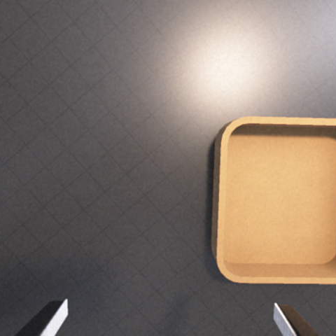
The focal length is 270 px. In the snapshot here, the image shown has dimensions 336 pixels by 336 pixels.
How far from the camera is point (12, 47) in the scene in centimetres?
23.2

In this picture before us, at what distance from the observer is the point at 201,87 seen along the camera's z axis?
23.4 cm

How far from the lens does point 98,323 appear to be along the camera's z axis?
0.254 m

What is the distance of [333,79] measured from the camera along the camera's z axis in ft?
0.763

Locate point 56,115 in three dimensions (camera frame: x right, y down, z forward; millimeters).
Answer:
(-97, -46, 237)

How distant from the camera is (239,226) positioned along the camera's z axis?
242mm

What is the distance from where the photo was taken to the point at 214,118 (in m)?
0.236

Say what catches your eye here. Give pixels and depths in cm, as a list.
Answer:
- tray (291, 200): 23.9 cm

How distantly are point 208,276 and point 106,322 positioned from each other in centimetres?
10.6

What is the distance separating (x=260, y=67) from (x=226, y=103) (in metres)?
0.043

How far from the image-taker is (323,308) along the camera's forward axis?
0.252m

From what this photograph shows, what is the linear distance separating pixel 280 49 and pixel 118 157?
0.171 metres

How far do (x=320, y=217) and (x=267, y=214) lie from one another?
0.165ft

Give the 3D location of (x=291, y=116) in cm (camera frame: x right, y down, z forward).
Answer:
(11.1, -4.6, 23.6)

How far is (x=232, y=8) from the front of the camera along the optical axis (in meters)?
0.228
